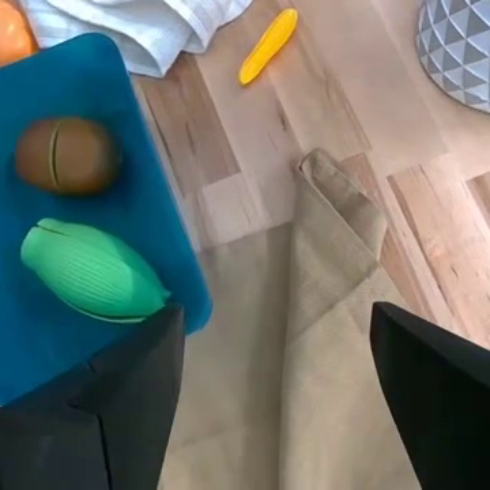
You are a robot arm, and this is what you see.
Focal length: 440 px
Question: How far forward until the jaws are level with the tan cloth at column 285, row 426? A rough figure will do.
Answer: Around 11 cm to go.

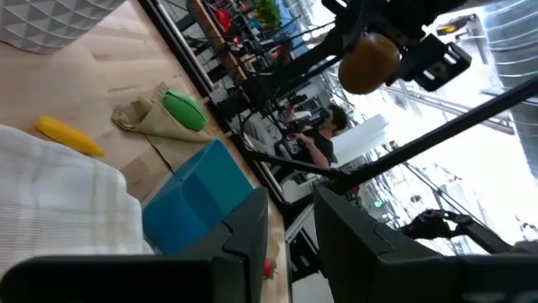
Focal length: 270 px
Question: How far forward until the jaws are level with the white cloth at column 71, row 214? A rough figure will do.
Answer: Around 8 cm to go.

